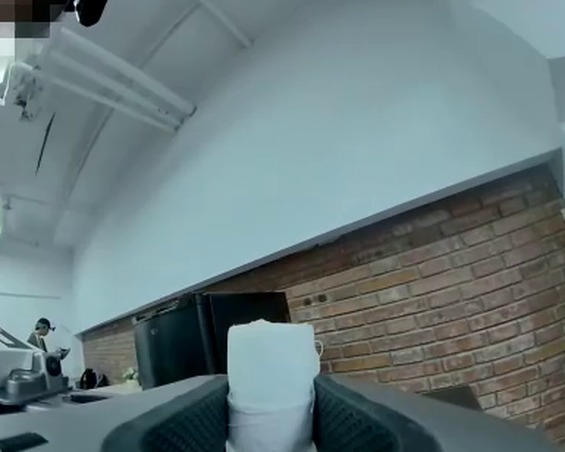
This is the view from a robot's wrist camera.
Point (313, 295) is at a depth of 0.928 m.
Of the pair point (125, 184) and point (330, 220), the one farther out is point (125, 184).
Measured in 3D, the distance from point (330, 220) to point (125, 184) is 2.312 m.
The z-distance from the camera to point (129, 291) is 1.582 m.
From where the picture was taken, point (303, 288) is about 0.963 m away.
